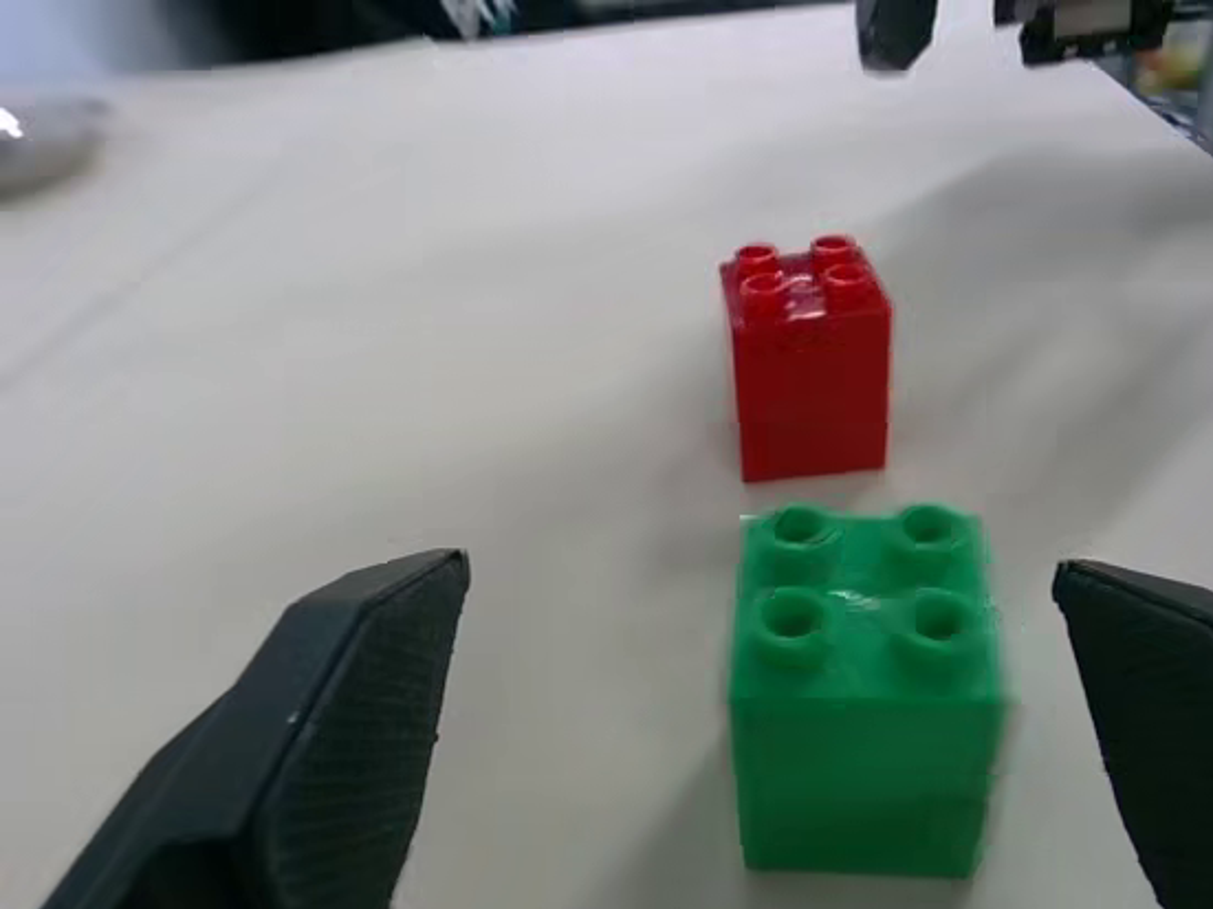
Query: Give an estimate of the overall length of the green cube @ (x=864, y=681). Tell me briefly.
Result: Roughly 4.9 cm.
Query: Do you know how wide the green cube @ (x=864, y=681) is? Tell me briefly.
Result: 3.1 cm wide.
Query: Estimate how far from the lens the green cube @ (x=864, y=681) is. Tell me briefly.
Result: 10.2 cm.
